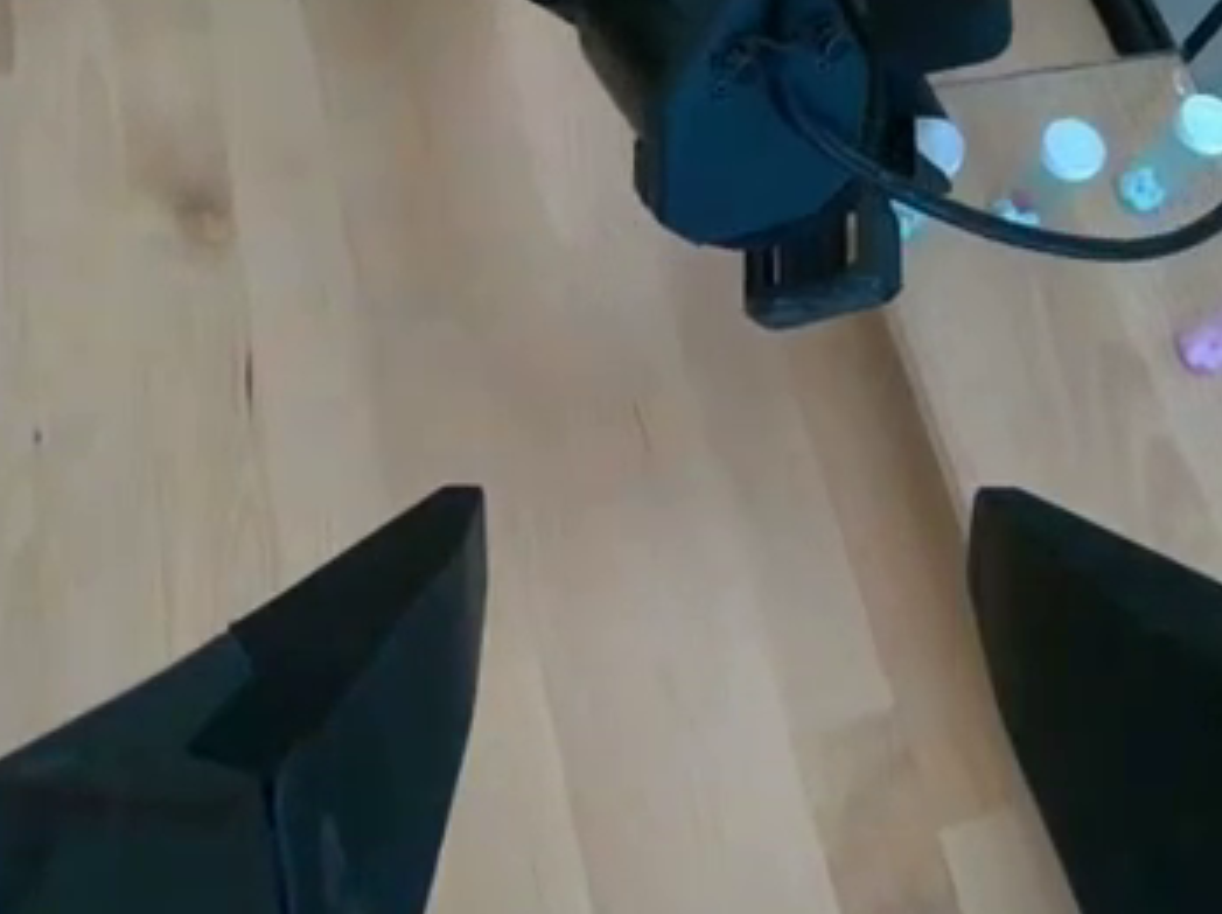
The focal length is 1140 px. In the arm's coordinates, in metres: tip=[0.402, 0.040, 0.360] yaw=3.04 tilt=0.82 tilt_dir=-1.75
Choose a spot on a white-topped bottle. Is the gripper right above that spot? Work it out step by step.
White-topped bottle: at (1199, 141)
Where the gripper would land: (564, 801)
Error right in the image ≈ 0.259 m
Error up in the image ≈ 0.253 m
Image right, in the arm's axes = (cos(yaw), sin(yaw)) = (cos(3.04), sin(3.04)) = (-0.995, 0.101)
Image up, in the arm's axes = (-sin(yaw), cos(yaw)) = (-0.101, -0.995)
Move = error right · image right + error up · image up = 0.259 · (-0.995, 0.101) + 0.253 · (-0.101, -0.995) = (-0.283, -0.226) m
Goal = tip + move = (0.402, 0.040) + (-0.283, -0.226) = (0.119, -0.186) m
Distance to move = √((-0.283)² + (-0.226)²) = 0.362 m
Lined up (within 0.02 m)? 0.362 ≥ 0.02, so no
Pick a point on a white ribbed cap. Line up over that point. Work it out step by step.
White ribbed cap: at (1076, 155)
Where the gripper would land: (564, 801)
Error right in the image ≈ 0.201 m
Error up in the image ≈ 0.240 m
Image right, in the arm's axes = (cos(yaw), sin(yaw)) = (cos(3.04), sin(3.04)) = (-0.995, 0.101)
Image up, in the arm's axes = (-sin(yaw), cos(yaw)) = (-0.101, -0.995)
Move = error right · image right + error up · image up = 0.201 · (-0.995, 0.101) + 0.240 · (-0.101, -0.995) = (-0.224, -0.218) m
Goal = tip + move = (0.402, 0.040) + (-0.224, -0.218) = (0.178, -0.178) m
Distance to move = √((-0.224)² + (-0.218)²) = 0.313 m
Already lined up (within 0.02 m)? 0.313 ≥ 0.02, so no
